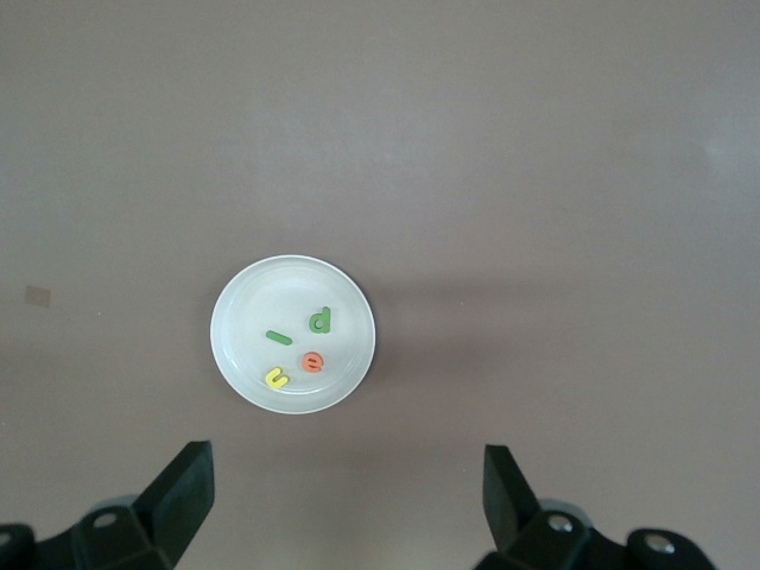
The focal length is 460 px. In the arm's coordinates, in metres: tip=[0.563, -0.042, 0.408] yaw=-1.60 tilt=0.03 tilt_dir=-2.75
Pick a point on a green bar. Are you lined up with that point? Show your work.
Green bar: at (273, 335)
Where the gripper would land: (367, 288)
Offset right in the image ≈ -0.117 m
Offset up in the image ≈ -0.056 m
Image right, in the arm's axes = (cos(yaw), sin(yaw)) = (cos(-1.60), sin(-1.60)) = (-0.029, -1.000)
Image up, in the arm's axes = (-sin(yaw), cos(yaw)) = (1.000, -0.029)
Move = offset right × image right + offset up × image up = -0.117 × (-0.029, -1.000) + (-0.056) × (1.000, -0.029) = (-0.053, 0.119) m
Target = tip + move = (0.563, -0.042) + (-0.053, 0.119) = (0.510, 0.077) m
Distance to move = √((-0.053)² + 0.119²) = 0.130 m
Lined up (within 0.02 m)? 0.130 ≥ 0.02, so no
